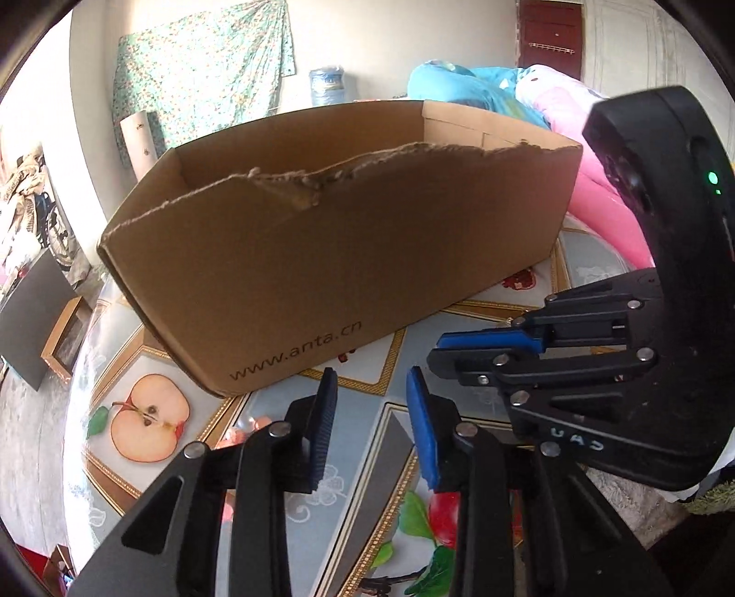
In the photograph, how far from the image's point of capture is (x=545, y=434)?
7.9 cm

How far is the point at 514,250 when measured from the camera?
7.17 inches

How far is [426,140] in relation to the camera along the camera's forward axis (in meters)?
0.313

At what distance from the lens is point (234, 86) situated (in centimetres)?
129.2

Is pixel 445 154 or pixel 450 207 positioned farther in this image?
pixel 450 207

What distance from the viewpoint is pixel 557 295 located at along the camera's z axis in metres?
0.133

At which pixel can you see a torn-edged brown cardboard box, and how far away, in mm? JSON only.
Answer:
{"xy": [322, 257], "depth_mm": 113}

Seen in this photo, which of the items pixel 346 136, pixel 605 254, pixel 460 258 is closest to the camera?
pixel 460 258

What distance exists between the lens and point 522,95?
0.459 metres

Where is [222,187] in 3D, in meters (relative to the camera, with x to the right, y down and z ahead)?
(-0.044, -0.038, 0.073)

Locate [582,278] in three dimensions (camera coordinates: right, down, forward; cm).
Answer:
(19.7, -2.9, 20.3)

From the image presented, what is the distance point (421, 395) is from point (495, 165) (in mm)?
116

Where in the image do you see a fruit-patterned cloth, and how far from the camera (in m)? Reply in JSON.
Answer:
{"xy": [147, 425], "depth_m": 0.125}

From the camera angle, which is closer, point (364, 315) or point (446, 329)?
point (364, 315)

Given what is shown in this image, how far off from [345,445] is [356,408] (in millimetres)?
22

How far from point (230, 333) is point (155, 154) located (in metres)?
2.025

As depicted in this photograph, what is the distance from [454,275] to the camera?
0.544 ft

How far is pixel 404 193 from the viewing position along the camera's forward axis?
110mm

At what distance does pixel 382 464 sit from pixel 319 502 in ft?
0.117
